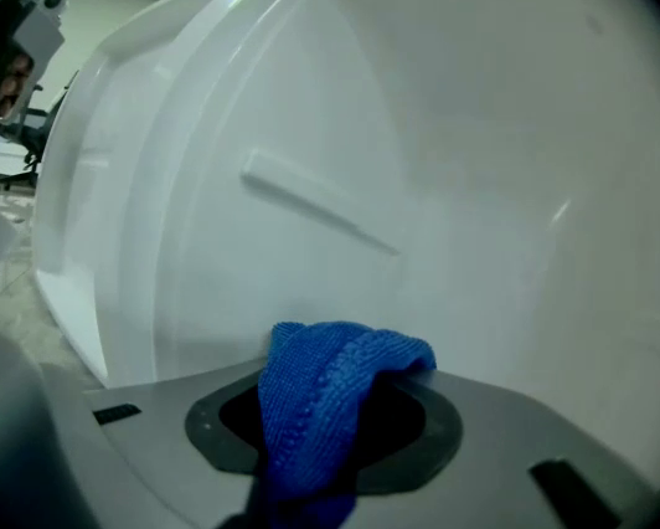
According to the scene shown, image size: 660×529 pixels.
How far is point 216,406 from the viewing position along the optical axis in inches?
1.97

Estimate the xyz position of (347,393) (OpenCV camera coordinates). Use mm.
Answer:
(7, 48, 62)

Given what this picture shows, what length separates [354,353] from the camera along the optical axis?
6.8 cm

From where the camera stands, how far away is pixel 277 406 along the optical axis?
6.1cm

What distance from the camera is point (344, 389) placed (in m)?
0.062

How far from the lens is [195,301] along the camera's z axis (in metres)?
0.074

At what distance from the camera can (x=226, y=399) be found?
0.055 meters

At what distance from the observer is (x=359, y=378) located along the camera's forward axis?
65 mm

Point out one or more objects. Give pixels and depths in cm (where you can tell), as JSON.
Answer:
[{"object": "blue cloth", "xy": [318, 417], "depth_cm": 5.7}, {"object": "white wall", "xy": [442, 201]}]

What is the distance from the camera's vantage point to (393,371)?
2.92 inches

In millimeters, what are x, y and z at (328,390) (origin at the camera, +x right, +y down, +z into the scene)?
(0, 46, 60)
